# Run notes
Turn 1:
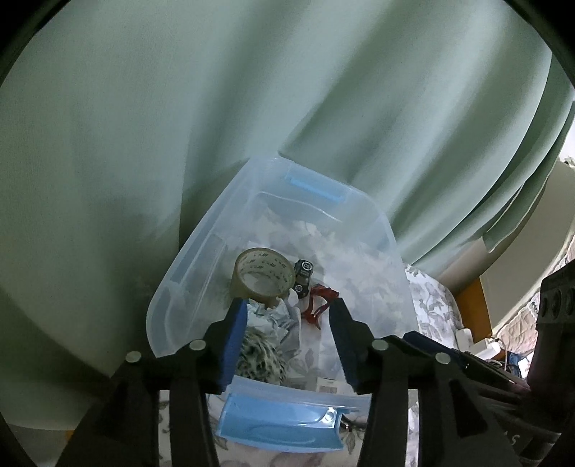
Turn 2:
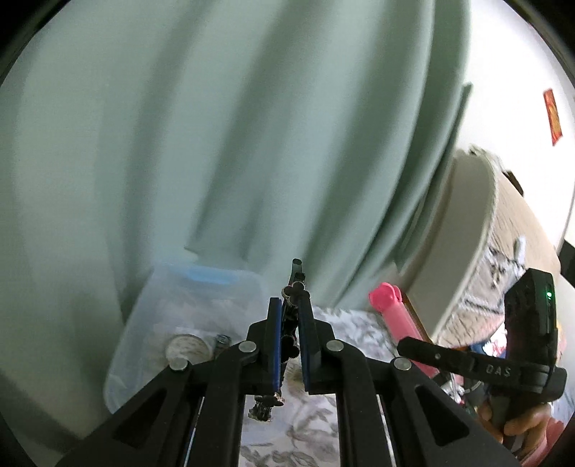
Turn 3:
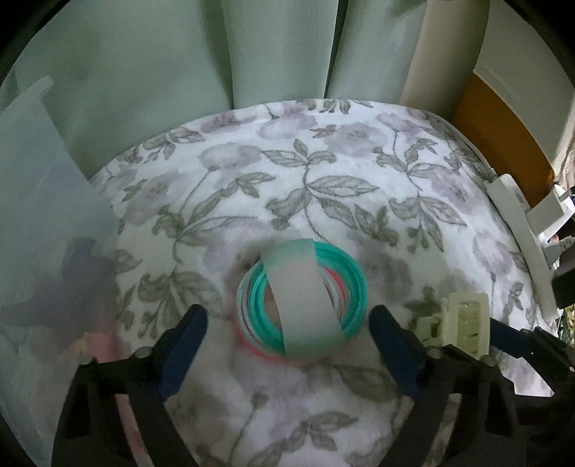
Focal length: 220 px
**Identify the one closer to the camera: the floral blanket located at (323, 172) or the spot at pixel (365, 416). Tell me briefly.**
I'd say the spot at pixel (365, 416).

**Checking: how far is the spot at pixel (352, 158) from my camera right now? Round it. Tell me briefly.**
About 0.19 meters from the camera.

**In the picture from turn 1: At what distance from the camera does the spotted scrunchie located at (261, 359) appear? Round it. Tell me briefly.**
Somewhere near 0.19 meters.

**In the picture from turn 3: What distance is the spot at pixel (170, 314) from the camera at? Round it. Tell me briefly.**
Roughly 0.13 meters.

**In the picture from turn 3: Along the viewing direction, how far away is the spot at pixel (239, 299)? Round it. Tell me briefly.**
It's roughly 0.12 meters from the lens.

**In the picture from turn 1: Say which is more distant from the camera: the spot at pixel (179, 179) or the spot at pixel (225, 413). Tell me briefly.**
It's the spot at pixel (179, 179).

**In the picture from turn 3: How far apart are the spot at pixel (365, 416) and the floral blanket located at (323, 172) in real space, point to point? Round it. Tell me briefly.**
Roughly 0.19 meters in a straight line.

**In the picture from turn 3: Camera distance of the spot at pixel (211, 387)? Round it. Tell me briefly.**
About 0.11 meters from the camera.

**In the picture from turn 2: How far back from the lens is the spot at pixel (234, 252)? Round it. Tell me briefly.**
About 0.48 meters from the camera.

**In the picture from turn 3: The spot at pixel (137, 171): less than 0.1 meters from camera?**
No

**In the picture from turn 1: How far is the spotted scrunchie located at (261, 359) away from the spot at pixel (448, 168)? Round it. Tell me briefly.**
They're about 0.45 meters apart.

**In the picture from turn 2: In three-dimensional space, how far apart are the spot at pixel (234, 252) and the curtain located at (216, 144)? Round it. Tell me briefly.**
Roughly 0.23 meters in a straight line.

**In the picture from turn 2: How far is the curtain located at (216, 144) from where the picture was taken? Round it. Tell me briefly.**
That's 0.35 meters.

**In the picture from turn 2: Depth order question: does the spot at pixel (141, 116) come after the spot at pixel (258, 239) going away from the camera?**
No

